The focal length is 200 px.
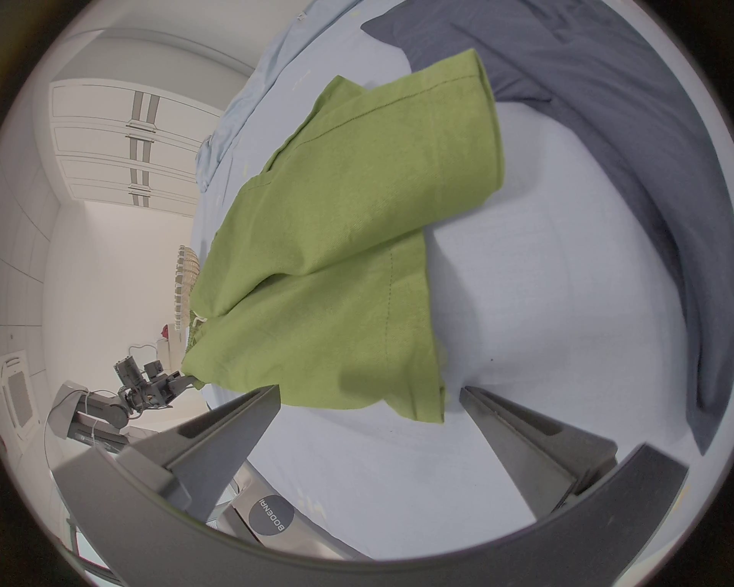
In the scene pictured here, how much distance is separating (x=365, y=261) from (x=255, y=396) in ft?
0.274

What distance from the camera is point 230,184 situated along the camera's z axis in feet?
1.237

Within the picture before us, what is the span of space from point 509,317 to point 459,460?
77mm

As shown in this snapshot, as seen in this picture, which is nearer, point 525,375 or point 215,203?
point 525,375

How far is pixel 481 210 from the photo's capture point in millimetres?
81

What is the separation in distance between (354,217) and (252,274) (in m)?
0.104

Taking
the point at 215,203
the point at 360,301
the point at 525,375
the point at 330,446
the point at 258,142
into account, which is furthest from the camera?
the point at 215,203

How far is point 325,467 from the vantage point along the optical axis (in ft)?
0.447

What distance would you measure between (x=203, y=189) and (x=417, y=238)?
1.145m

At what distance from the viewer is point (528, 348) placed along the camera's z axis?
0.067m

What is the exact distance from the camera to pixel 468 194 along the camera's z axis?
74mm

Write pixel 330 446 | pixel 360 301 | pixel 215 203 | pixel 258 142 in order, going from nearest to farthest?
pixel 360 301 → pixel 330 446 → pixel 258 142 → pixel 215 203

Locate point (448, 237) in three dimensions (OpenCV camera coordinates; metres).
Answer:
(0.040, -0.028, 0.090)

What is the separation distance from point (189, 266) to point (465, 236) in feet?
2.209

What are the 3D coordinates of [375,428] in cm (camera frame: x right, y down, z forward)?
(0.5, 8.5, 11.0)

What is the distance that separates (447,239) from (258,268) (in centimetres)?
12.9

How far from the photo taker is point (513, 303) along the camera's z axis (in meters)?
0.072

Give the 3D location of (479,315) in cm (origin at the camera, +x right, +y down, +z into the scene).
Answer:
(5.0, 1.0, 8.1)

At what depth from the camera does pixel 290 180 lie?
10.9 centimetres

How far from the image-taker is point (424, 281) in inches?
3.44

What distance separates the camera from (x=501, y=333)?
0.245 ft

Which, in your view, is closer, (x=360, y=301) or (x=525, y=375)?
(x=525, y=375)

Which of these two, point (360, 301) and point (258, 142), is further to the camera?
point (258, 142)
